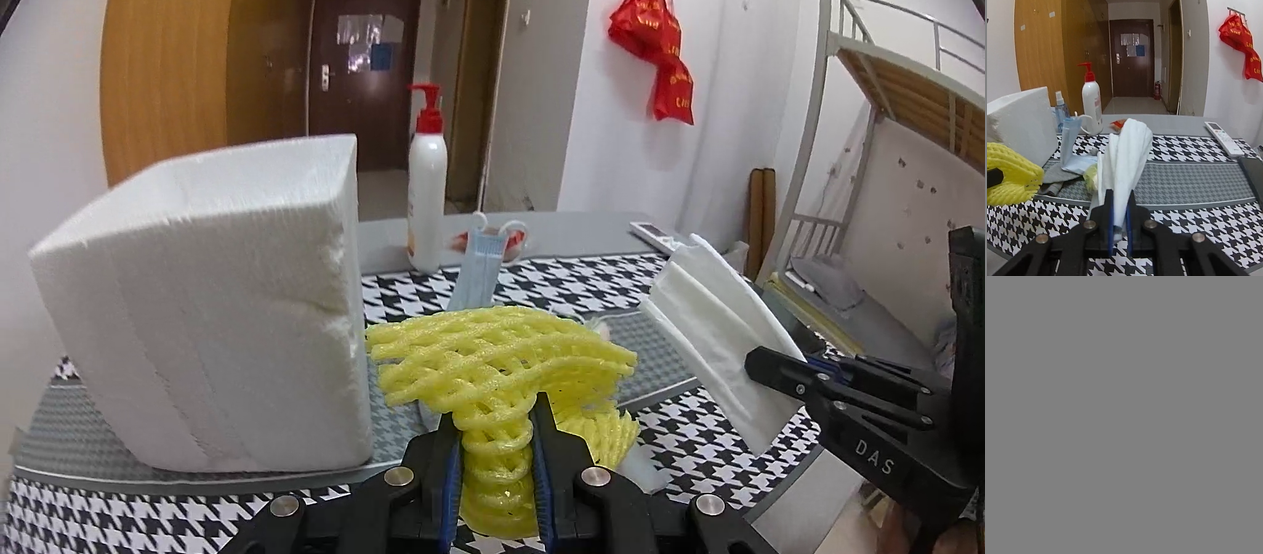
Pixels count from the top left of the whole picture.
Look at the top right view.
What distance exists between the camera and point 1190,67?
155.2cm

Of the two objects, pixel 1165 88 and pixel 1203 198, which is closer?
pixel 1203 198

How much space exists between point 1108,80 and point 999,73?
2.553 meters

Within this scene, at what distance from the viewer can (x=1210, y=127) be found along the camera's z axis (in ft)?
1.422

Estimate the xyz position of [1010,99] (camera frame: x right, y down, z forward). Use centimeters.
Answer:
(-29.8, -10.9, 32.1)

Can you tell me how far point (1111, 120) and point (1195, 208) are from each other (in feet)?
1.309

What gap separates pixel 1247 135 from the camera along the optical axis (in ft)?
4.284

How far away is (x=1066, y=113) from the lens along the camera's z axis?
0.454 metres

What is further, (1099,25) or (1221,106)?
(1099,25)

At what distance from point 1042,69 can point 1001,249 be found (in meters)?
1.580

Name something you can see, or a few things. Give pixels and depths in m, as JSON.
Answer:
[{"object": "counter", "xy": [1195, 174], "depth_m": 0.279}, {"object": "white cloth", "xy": [1127, 158], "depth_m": 0.129}]

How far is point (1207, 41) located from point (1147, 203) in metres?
1.405

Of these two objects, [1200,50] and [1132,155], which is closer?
[1132,155]

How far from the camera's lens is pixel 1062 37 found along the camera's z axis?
1.145 meters

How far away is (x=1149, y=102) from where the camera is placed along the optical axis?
346.0cm

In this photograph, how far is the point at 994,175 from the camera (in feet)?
0.397

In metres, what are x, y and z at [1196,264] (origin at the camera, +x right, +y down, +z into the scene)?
(0.030, 0.051, 0.043)

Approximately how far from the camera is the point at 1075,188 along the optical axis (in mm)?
256
